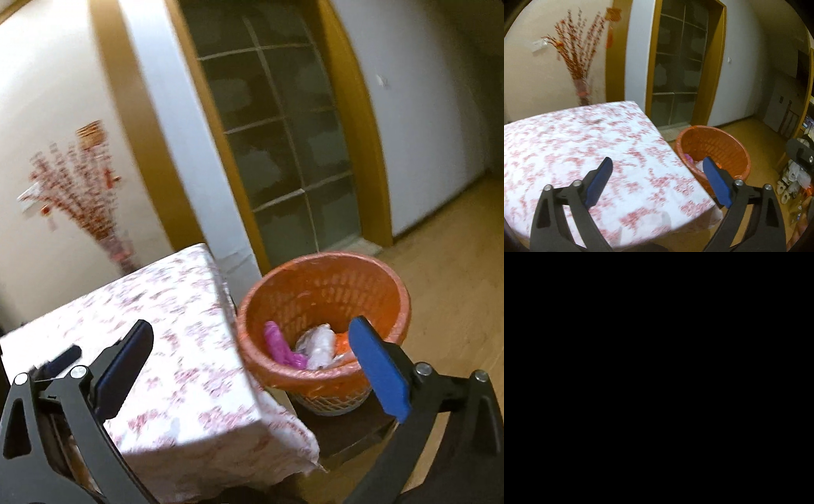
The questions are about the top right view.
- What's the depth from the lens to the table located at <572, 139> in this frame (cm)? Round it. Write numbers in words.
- Thirty centimetres
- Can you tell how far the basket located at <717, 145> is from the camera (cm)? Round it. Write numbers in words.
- Forty-eight centimetres
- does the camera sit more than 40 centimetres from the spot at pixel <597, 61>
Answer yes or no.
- Yes
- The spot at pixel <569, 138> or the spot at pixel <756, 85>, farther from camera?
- The spot at pixel <756, 85>
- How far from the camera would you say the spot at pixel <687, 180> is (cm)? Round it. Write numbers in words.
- Twenty-four centimetres
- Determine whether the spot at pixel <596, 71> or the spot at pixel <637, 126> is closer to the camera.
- The spot at pixel <637, 126>
